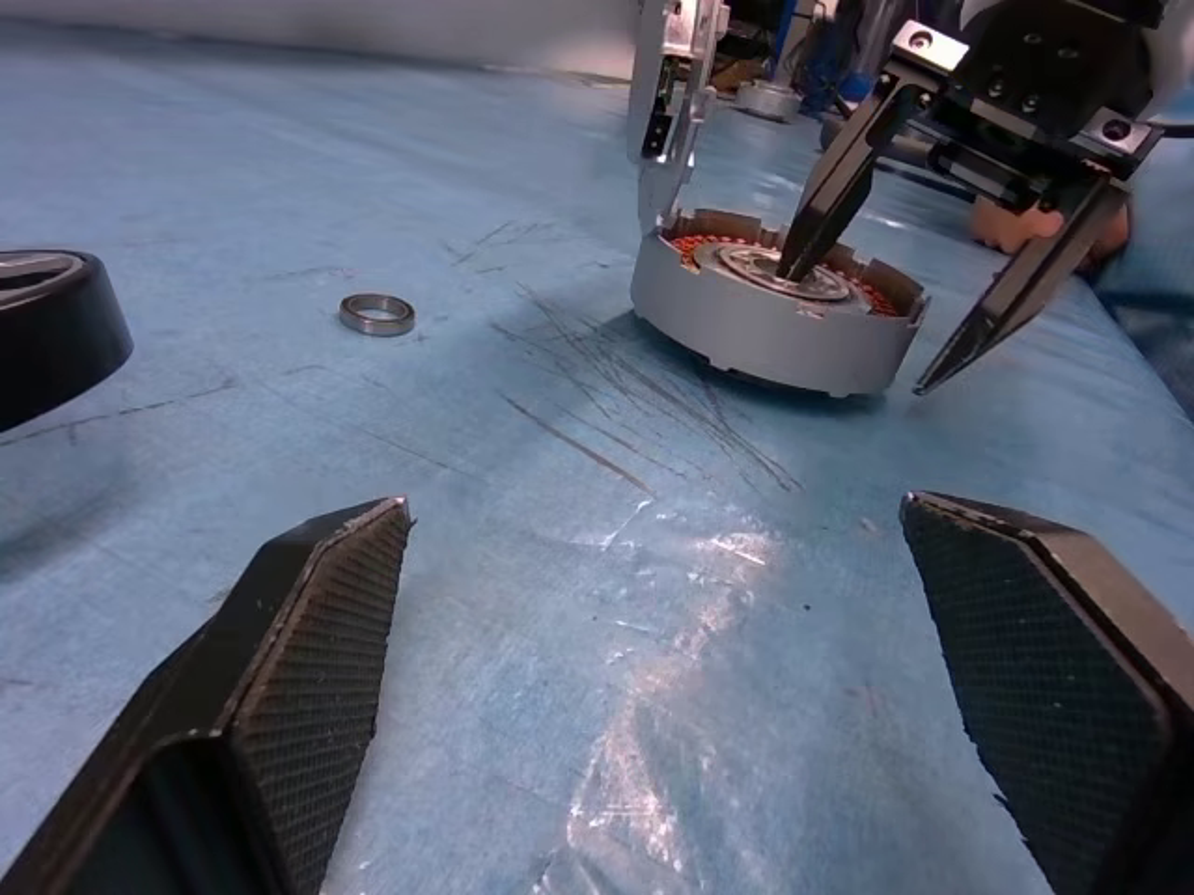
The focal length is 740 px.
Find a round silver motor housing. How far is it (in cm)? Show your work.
Location: (765, 334)
Edges: (637, 262), (908, 347)
Size in the image = √((908 − 637)² + (347 − 262)²) = 284 px
Real size ≈ 8.5 cm
Distance from the camera = focal length × real size ÷ size in the image = 740 × 8.5 ÷ 284 = 22.1 cm
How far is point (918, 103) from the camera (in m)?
0.225
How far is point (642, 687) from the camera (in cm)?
11.7
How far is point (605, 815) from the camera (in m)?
0.096
